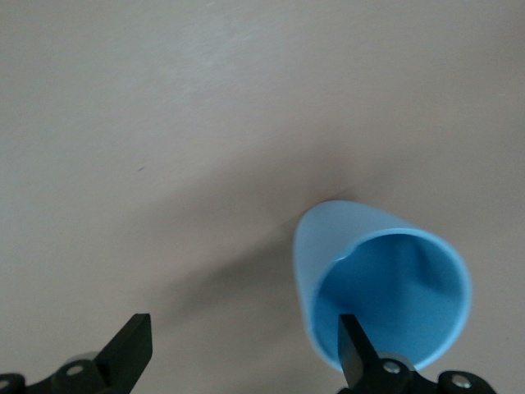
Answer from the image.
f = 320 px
What offset, measured in the gripper's frame, separates the fingertips from the blue cup? I need it in inches.
=> 3.3 inches right; 0.4 inches up; 2.6 inches forward
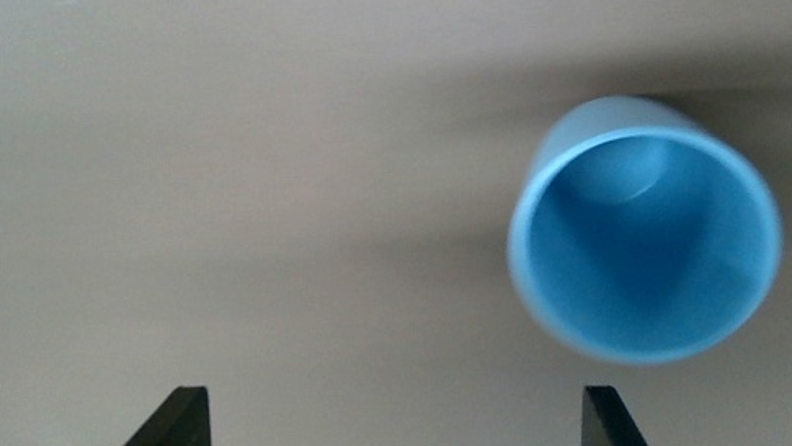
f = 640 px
What offset, measured in the gripper's frame, separates the fingertips from the blue cup? I need it in inches.
=> 3.9 inches right; 0.9 inches up; 4.2 inches forward
